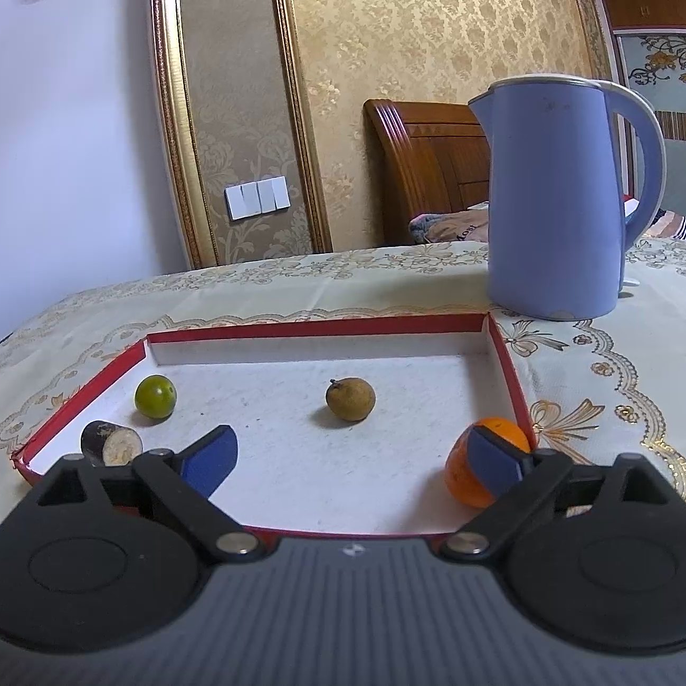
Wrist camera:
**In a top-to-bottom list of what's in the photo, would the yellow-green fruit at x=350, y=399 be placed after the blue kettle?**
yes

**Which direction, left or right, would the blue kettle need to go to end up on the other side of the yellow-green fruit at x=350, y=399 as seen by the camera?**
left

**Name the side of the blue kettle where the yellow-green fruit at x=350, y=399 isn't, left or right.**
right

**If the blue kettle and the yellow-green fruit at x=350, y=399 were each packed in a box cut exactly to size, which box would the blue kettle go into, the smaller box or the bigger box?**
the bigger box

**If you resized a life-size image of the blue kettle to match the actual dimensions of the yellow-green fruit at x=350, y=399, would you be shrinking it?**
yes

